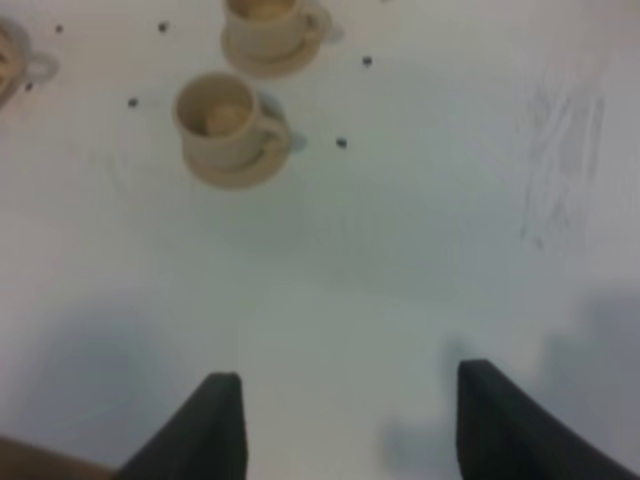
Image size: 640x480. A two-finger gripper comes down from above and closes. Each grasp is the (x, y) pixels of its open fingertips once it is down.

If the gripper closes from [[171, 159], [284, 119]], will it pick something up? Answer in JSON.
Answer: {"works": true}

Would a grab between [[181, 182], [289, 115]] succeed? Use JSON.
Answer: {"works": true}

